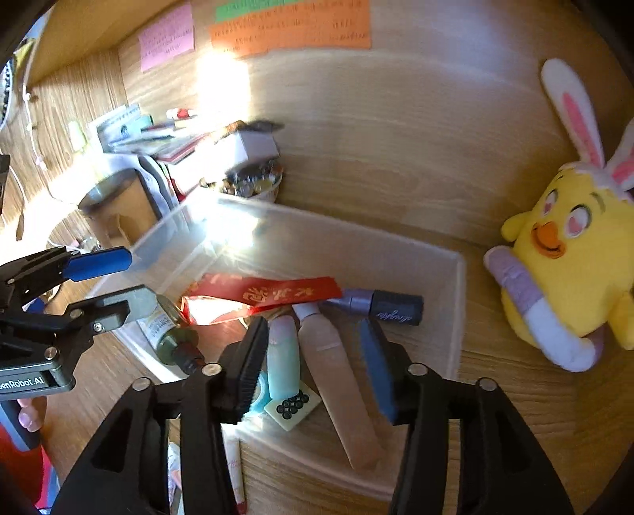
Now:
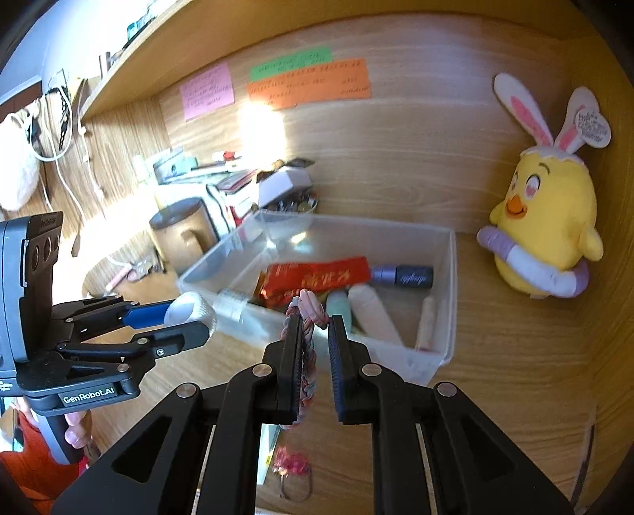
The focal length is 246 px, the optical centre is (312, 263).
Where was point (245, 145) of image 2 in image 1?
[202, 102]
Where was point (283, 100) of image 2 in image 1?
[251, 46]
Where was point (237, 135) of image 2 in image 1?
[194, 89]
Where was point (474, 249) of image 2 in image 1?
[475, 267]
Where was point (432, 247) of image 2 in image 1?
[427, 274]
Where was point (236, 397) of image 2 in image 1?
on the gripper
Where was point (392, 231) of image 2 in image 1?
[374, 243]
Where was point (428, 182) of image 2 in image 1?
[433, 171]
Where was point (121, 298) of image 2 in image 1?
moved
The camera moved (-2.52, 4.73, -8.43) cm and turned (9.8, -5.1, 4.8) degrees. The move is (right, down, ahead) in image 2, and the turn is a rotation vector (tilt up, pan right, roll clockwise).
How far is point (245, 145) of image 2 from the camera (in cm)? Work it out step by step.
In image 1: (202, 102)
Lens distortion: too large to triangulate
Depth by eye ~ 40.9 cm
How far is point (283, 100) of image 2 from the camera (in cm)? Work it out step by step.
In image 1: (251, 46)
Lens distortion: too large to triangulate
Depth by eye ~ 33.2 cm
